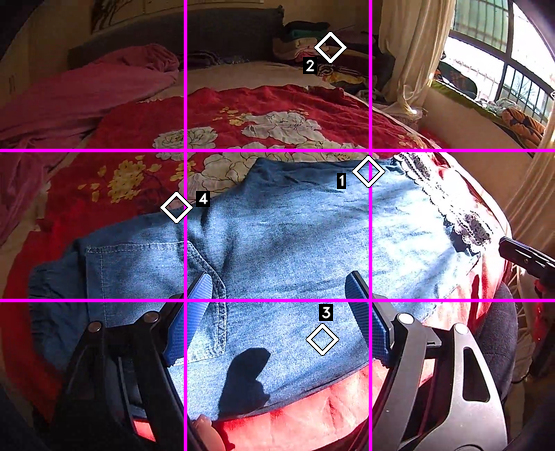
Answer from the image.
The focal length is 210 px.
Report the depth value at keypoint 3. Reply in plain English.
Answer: Keypoint 3 lies at roughly 14.0 cm from the camera.
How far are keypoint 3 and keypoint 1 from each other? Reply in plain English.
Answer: The vector from keypoint 3 to keypoint 1 has a length of 22.2 cm.
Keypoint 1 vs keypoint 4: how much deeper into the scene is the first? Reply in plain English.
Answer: Depth-wise, keypoint 1 exceeds keypoint 4 by 5.5 cm.
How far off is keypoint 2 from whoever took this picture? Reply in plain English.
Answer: Keypoint 2 is at a depth of 131.5 cm.
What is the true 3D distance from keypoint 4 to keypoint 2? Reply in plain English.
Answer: The estimated distance from keypoint 2 to keypoint 4 is 190.3 cm.
